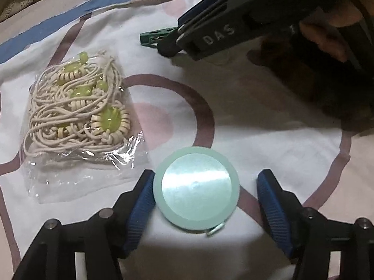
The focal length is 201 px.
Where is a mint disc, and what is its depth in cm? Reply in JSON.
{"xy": [195, 188], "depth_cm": 10.6}
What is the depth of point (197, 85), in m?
0.158
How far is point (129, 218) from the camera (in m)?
0.075
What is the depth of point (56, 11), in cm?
22.6
